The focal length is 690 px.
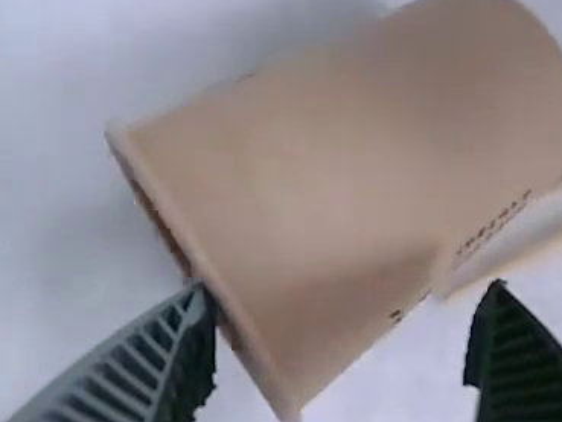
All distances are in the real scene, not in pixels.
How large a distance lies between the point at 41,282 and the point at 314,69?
116 millimetres

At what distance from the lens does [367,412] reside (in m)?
0.20

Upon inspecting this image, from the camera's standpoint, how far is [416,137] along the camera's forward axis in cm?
13.5

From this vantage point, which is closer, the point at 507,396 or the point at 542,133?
the point at 507,396

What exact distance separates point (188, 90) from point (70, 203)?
4.9cm

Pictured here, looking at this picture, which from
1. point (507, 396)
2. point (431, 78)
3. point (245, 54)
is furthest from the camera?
point (245, 54)

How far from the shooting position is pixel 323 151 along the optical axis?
0.13 metres

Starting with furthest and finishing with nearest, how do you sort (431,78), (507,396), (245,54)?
1. (245,54)
2. (431,78)
3. (507,396)

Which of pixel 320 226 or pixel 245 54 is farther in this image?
pixel 245 54

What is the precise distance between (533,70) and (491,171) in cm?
2.5

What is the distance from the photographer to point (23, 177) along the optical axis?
20.4cm

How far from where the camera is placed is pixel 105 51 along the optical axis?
0.653ft

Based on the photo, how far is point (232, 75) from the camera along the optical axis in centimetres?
19.7

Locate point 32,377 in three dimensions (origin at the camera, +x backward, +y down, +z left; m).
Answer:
(-0.208, 0.050, 0.075)

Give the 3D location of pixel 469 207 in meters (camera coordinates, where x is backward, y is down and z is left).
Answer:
(-0.142, -0.001, -0.038)

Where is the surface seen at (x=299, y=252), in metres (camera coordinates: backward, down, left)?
(-0.125, 0.007, -0.003)

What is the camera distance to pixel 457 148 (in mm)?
139

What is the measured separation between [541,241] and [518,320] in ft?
0.30

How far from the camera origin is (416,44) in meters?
0.14

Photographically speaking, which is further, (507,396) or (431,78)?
(431,78)

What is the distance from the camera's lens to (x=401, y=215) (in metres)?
0.13

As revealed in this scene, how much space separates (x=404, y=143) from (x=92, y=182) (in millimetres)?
106
